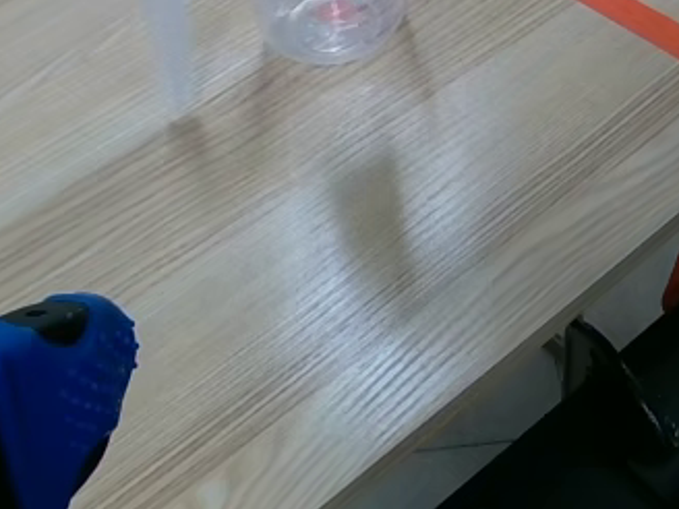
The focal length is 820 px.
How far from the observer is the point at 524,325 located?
30.9cm

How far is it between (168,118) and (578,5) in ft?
0.695

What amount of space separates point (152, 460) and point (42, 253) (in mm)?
119

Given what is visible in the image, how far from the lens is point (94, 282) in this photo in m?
0.352

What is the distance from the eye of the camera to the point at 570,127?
0.364 m

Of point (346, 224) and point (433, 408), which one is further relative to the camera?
point (346, 224)

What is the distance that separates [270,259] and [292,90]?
10.2 centimetres

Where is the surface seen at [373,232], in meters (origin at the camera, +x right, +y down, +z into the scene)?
(0.015, -0.009, 0.345)

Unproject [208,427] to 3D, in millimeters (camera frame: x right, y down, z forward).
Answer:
(-49, 65, 303)

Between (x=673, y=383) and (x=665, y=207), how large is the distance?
22.5 centimetres

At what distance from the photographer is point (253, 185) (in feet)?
1.218

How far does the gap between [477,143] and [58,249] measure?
192mm

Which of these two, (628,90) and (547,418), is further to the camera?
(547,418)

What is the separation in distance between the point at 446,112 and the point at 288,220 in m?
0.091

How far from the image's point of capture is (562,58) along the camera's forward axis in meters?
0.390

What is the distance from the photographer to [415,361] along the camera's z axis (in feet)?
1.006

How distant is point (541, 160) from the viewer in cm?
35.5

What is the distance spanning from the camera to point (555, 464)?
500mm

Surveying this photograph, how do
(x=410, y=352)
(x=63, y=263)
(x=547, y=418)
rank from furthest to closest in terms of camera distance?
(x=547, y=418)
(x=63, y=263)
(x=410, y=352)

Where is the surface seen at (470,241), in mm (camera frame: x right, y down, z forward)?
(54, -5, 335)

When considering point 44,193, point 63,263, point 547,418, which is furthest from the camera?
point 547,418

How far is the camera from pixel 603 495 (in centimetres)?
48.4

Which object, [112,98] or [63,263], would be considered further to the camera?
[112,98]
